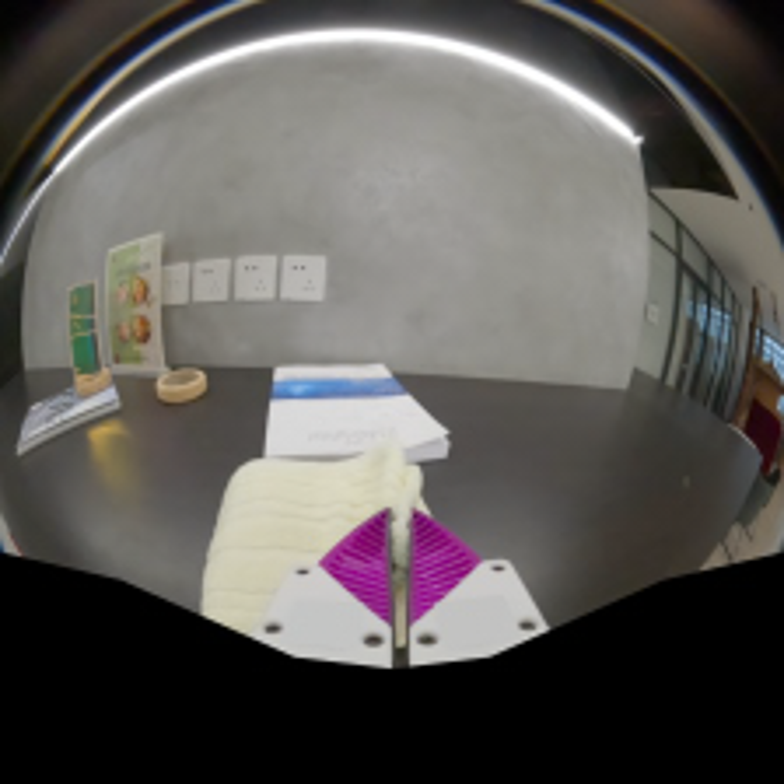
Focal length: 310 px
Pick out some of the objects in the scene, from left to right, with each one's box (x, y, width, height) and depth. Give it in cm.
1. beige tape roll: [158, 368, 48, 34]; 41.6 cm
2. white wall socket: [161, 262, 31, 42]; 50.4 cm
3. white wall socket: [192, 259, 39, 42]; 51.7 cm
4. white wall socket: [234, 256, 42, 45]; 53.4 cm
5. white blue book: [266, 364, 182, 98]; 41.0 cm
6. white wall socket: [280, 256, 46, 45]; 55.2 cm

